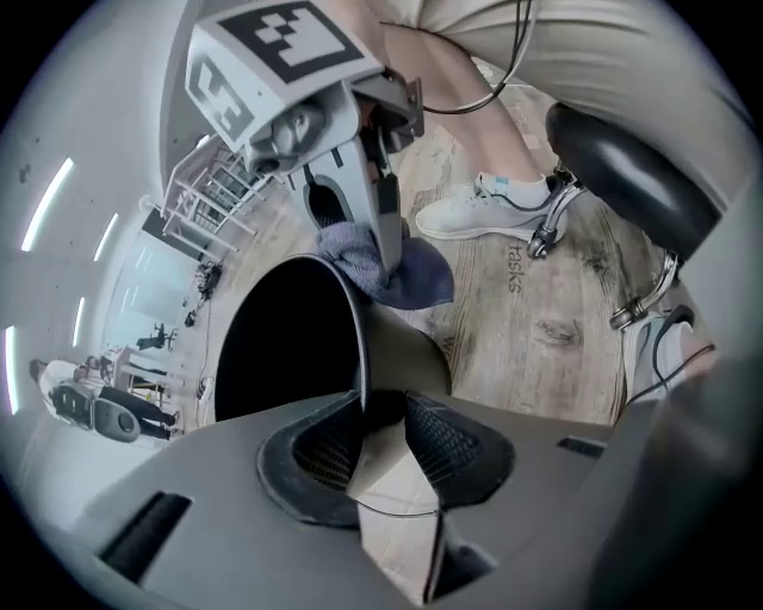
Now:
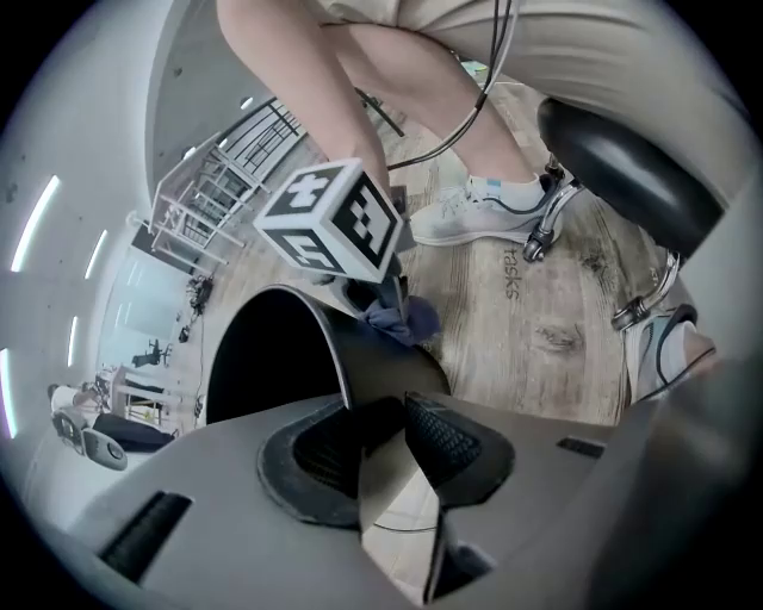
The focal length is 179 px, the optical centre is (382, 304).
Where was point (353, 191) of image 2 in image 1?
moved
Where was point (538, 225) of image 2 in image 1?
[542, 224]
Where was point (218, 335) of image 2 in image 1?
[227, 319]
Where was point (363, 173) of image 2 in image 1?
moved
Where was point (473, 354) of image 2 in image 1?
[474, 343]
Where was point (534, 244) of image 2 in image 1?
[538, 242]
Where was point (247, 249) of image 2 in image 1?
[258, 237]
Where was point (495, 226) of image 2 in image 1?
[501, 223]
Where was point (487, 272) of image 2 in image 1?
[491, 266]
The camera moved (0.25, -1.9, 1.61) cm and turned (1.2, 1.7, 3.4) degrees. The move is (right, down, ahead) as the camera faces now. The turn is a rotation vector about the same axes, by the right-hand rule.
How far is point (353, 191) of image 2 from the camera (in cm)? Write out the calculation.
In image 1: it moved, so can't triangulate
Depth ≈ 10.5 cm
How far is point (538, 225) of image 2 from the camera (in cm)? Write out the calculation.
In image 1: (542, 224)
Lens distortion: too large to triangulate
Depth ≈ 22.8 cm
